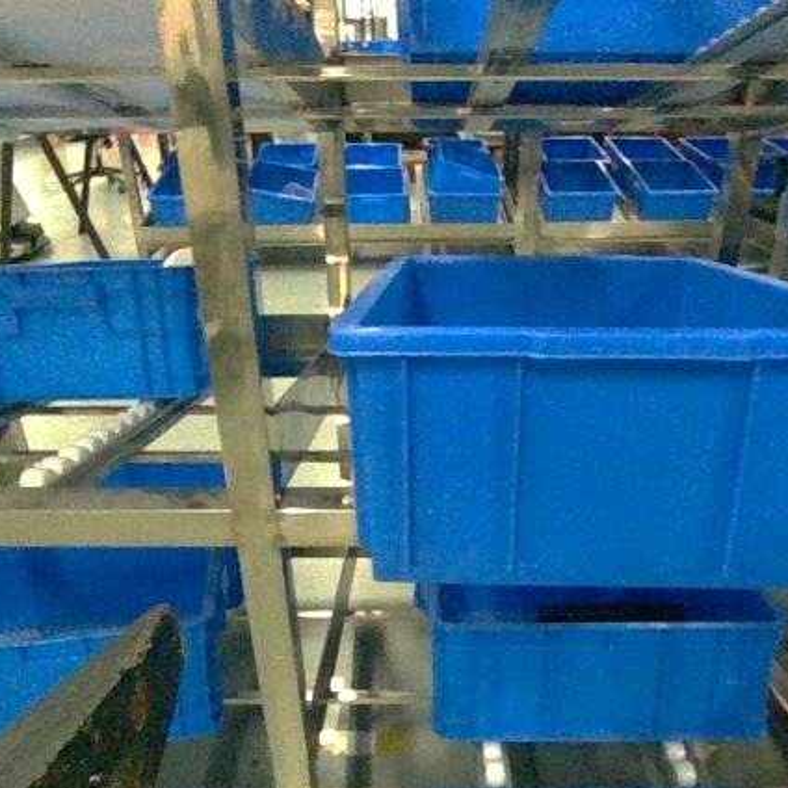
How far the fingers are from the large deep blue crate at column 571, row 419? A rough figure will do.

14in.

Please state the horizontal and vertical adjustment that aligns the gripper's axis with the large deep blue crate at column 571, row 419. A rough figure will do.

3in right, 5in down.

